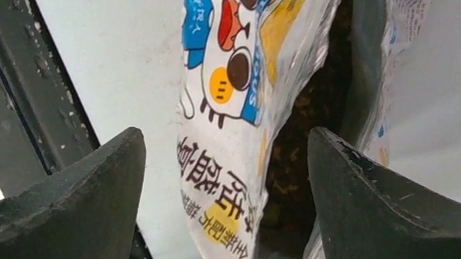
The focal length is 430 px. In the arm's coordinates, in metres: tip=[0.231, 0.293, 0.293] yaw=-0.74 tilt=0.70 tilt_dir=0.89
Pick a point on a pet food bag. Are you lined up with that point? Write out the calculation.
Pet food bag: at (232, 74)
Going straight down, the gripper lands at: (235, 79)
Gap right in the picture ≈ -0.001 m
Gap up in the picture ≈ 0.001 m
Picture right, in the arm's axes = (cos(yaw), sin(yaw)) = (cos(-0.74), sin(-0.74)) = (0.738, -0.674)
Picture up, in the arm's axes = (-sin(yaw), cos(yaw)) = (0.674, 0.738)
Move = gap right * picture right + gap up * picture up = -0.001 * (0.738, -0.674) + 0.001 * (0.674, 0.738) = (0.000, 0.001) m
Target = tip + move = (0.231, 0.293) + (0.000, 0.001) = (0.231, 0.294) m
Length of the move = sqrt(0.000^2 + 0.001^2) = 0.001 m
Lined up (within 0.02 m)? 0.001 < 0.02, so yes
